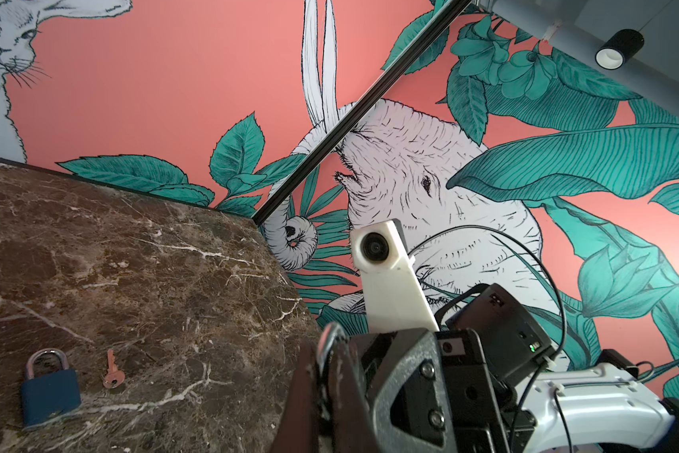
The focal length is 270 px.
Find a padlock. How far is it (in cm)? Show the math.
Pixel: (50, 394)
Edge pixels: (41, 349), (53, 416)
Size in the image = sqrt((53 - 41)^2 + (416 - 349)^2) = 68 px
Actual size: about 6.6 cm
Depth = focal length * actual size / size in the image = 270 * 6.6 / 68 = 26.2 cm
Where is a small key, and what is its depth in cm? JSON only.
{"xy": [114, 379], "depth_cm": 30.3}
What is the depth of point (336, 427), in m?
0.062
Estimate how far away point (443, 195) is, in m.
0.753
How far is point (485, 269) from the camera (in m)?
0.685
